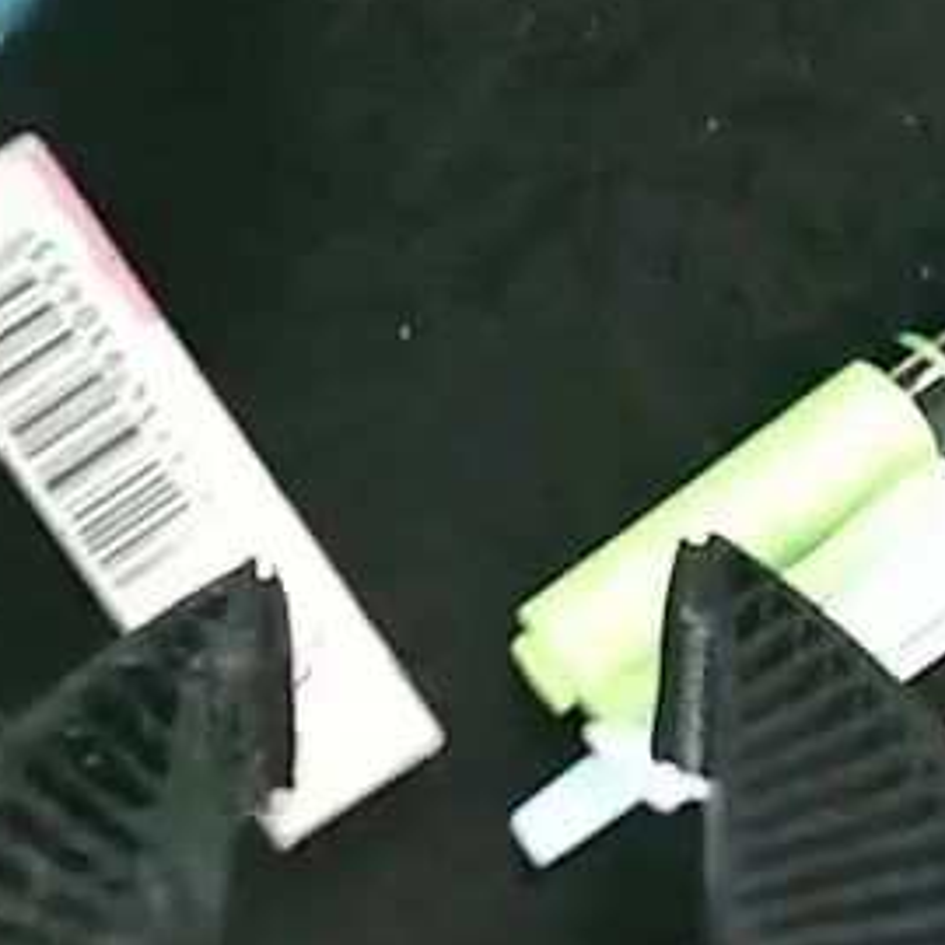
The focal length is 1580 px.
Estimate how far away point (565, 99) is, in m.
0.146
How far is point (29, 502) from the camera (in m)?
0.141
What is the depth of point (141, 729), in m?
0.110
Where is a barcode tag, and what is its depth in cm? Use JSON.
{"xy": [5, 274], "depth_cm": 14.0}
